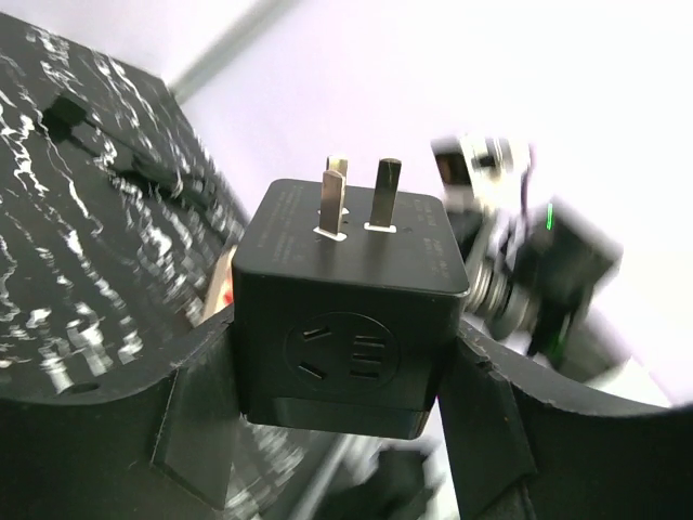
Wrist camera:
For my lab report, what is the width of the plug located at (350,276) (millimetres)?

55 mm

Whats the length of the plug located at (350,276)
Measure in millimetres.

78 mm

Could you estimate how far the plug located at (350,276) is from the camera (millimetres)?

101 mm

